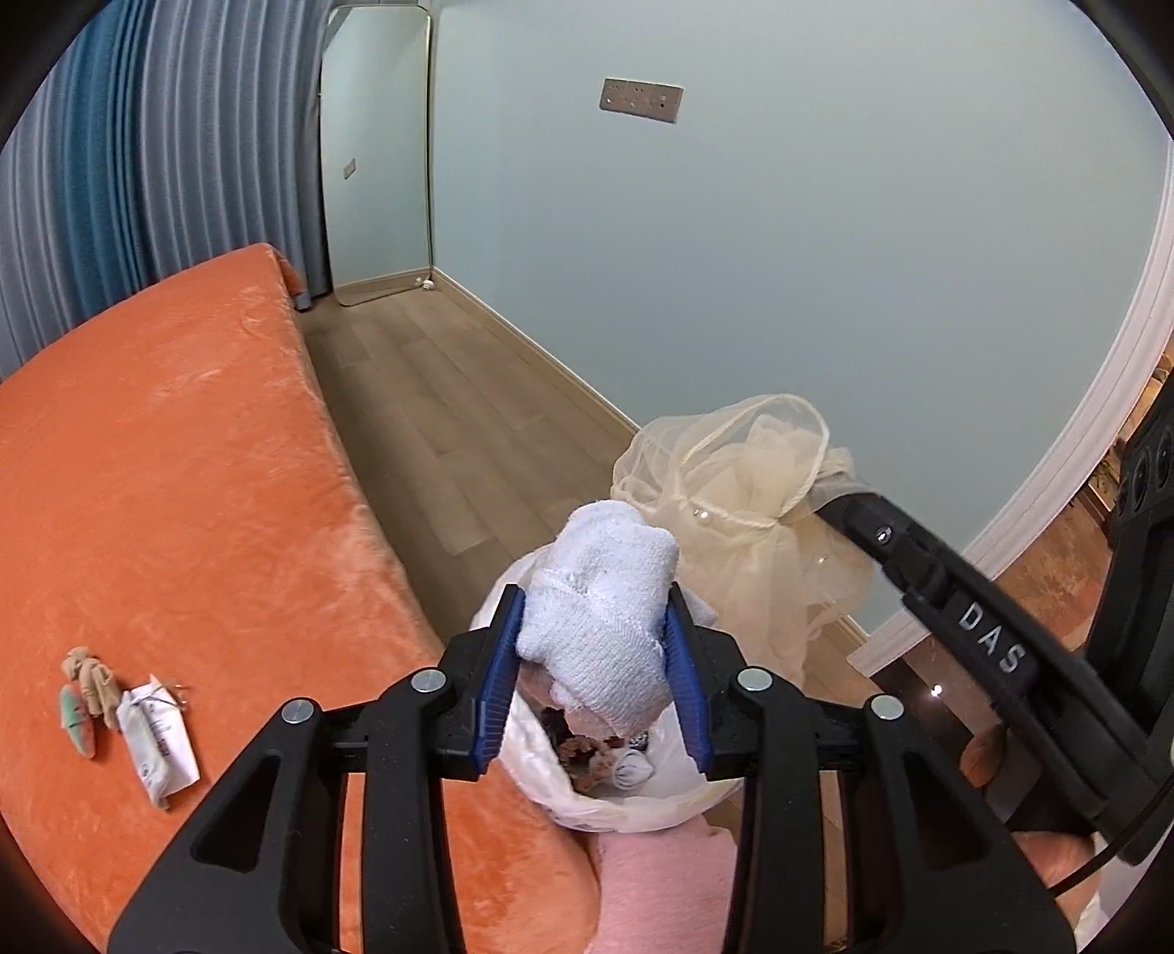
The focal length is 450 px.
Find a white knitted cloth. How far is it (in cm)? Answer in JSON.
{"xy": [596, 594], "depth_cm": 10.1}
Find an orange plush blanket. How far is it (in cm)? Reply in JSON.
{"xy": [221, 459], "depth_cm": 43.5}
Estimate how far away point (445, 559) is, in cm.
95.4
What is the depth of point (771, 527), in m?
0.131
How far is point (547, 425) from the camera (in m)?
1.311
